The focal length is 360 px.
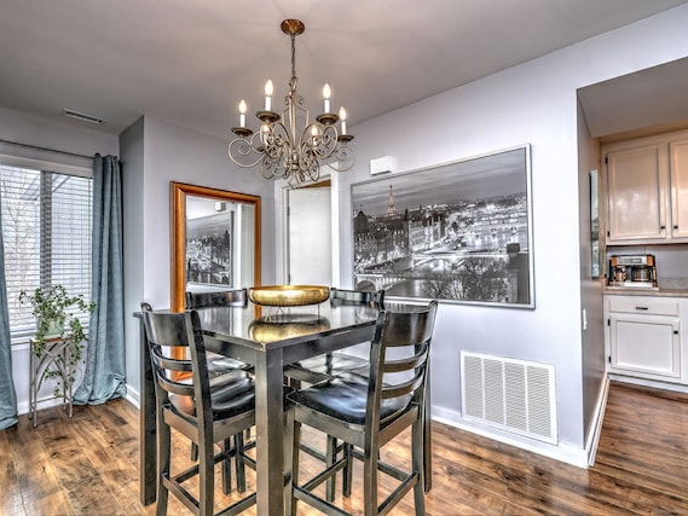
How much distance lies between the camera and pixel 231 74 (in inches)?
97.0

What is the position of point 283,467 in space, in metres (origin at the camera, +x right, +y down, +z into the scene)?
(-0.24, 0.83, 1.44)

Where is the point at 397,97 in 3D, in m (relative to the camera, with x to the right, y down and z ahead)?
(0.41, -1.26, 2.87)

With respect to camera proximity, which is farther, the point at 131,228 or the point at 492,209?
the point at 131,228

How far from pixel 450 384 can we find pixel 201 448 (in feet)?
6.43

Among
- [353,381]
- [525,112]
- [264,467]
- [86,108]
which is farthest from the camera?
[86,108]

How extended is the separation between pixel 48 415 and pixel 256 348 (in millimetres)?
2836

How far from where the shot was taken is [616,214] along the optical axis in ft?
13.0

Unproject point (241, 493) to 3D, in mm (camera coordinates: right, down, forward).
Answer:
(-553, 1260, 1924)

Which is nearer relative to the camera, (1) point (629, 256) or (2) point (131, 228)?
(2) point (131, 228)

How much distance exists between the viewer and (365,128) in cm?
332

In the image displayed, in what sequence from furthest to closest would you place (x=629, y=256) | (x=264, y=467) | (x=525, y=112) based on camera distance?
(x=629, y=256) > (x=525, y=112) > (x=264, y=467)

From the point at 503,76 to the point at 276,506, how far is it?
2.80 meters

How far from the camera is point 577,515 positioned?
5.87ft

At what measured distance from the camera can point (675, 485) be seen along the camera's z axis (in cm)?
204

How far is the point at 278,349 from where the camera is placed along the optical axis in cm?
132

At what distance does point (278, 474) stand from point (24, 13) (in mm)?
2553

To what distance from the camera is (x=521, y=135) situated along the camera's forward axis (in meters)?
2.45

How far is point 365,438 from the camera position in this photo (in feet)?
4.56

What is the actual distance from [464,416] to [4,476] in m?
2.94

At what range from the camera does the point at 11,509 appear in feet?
5.85

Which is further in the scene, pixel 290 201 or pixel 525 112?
pixel 290 201

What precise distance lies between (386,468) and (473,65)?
8.11ft
